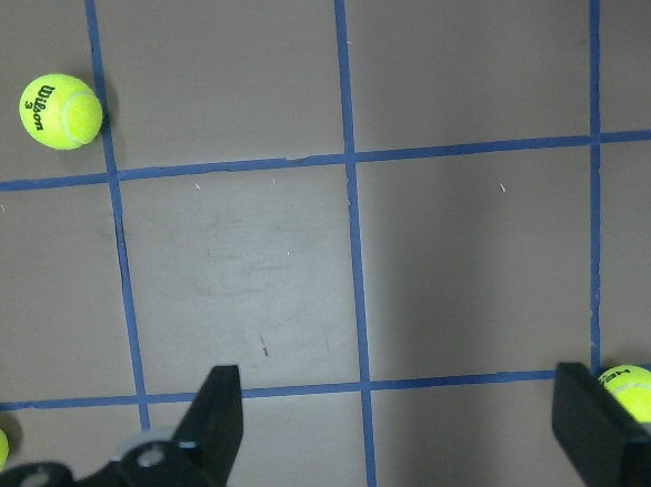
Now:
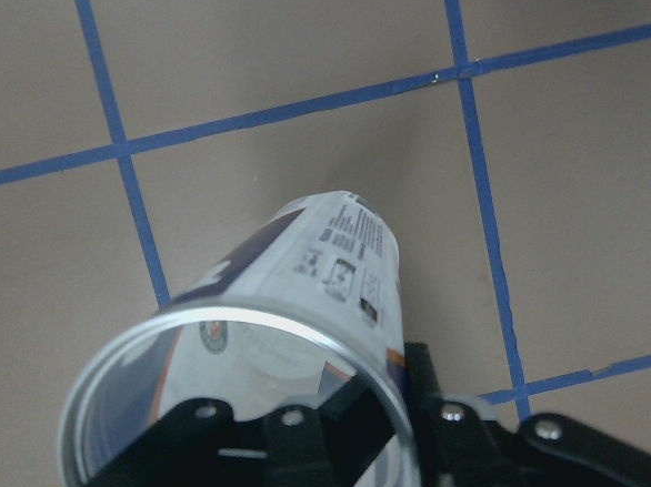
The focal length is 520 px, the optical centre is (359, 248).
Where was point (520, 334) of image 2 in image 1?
[602, 92]
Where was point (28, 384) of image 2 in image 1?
[219, 74]
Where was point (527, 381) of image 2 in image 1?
[600, 131]
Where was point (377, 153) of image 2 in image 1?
out of view
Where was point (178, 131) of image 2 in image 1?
out of view
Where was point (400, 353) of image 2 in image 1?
moved
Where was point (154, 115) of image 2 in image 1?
out of view
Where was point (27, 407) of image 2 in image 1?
[215, 93]
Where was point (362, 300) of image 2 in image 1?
out of view
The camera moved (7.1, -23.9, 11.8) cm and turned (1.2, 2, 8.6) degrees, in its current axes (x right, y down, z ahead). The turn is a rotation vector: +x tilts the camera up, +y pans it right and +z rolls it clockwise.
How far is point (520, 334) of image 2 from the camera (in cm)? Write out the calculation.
In image 1: (602, 92)
Lens distortion: small
With the camera's turn undone = (602, 92) rotated by (-1.2, -2, -8.6) degrees = (554, 74)
Disparity in y = 74 − 334 = -260 px
Pixels from centre = 74 − 248 = -174 px
Depth = (focal length × move down − pixels from centre × move ahead) / disparity = (520 × (-23.9) − (-174) × 11.8) / (-260) = (-12428 − (-2053.2)) / (-260) = -10374.8 / (-260) = 39.9 cm
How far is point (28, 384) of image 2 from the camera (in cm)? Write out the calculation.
In image 1: (219, 74)
Lens distortion: small
With the camera's turn undone = (219, 74) rotated by (-1.2, -2, -8.6) degrees = (176, 108)
Disparity in y = 108 − 384 = -276 px
Pixels from centre = 108 − 248 = -140 px
Depth = (focal length × move down − pixels from centre × move ahead) / disparity = (520 × (-23.9) − (-140) × 11.8) / (-276) = (-12428 − (-1652)) / (-276) = -10776 / (-276) = 39.0 cm
